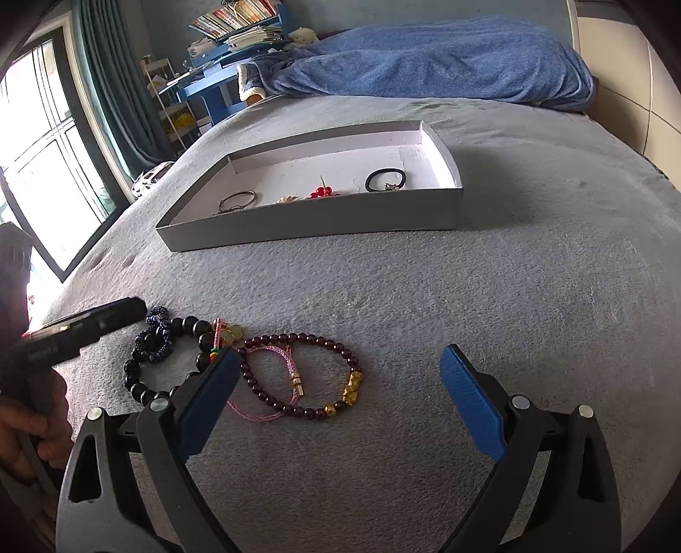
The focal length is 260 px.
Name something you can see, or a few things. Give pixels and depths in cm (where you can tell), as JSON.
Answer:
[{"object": "blue blanket", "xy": [426, 59]}, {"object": "grey shallow box", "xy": [297, 229], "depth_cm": 21.0}, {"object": "blue bead bracelet", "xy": [155, 335]}, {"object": "pink cord bracelet", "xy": [272, 383]}, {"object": "large black bead bracelet", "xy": [141, 389]}]

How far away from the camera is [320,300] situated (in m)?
0.168

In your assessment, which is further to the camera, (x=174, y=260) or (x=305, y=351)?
(x=174, y=260)

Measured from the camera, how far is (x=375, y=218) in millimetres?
193

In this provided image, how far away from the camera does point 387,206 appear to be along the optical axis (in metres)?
0.183

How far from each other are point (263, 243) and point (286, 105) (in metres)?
0.822

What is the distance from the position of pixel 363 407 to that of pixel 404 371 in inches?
1.10

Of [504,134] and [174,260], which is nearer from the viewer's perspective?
[174,260]

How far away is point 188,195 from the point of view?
0.281 meters

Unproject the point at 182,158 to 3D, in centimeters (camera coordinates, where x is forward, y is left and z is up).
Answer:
(55.1, 41.0, 32.0)

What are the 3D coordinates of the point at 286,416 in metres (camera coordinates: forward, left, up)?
(0.118, 0.026, -0.069)

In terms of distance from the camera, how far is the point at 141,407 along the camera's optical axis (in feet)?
0.423

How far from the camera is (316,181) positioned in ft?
0.933

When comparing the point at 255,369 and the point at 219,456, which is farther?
the point at 255,369

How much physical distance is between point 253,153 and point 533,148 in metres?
0.444

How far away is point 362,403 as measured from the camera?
0.385ft

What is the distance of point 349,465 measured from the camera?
96 mm

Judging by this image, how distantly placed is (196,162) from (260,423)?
568 millimetres
